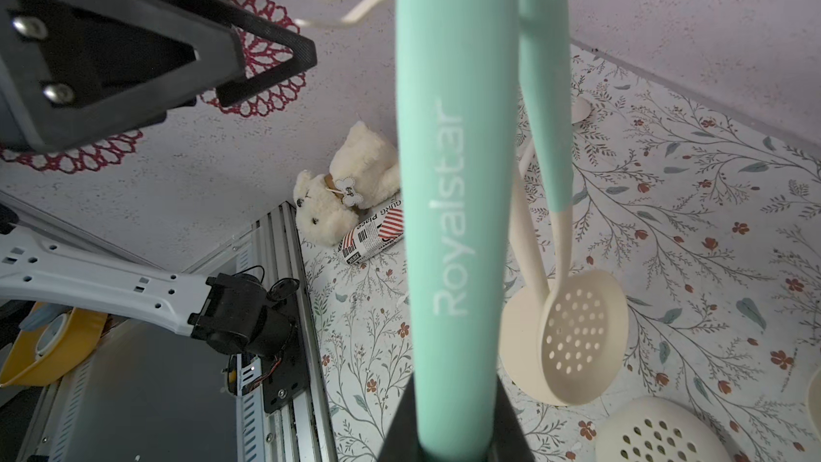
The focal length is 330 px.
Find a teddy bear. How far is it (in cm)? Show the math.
Location: (362, 181)
Opposite edges: (297, 227), (391, 144)
Size in pixels = √((391 - 297)² + (227 - 144)²) = 125 px
True size ≈ 22.1 cm
Distance from the camera = focal length · true size / size in pixels = 330 · 22.1 / 125 = 58.3 cm
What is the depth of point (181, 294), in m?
0.41
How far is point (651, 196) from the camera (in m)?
0.47
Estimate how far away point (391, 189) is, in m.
0.62
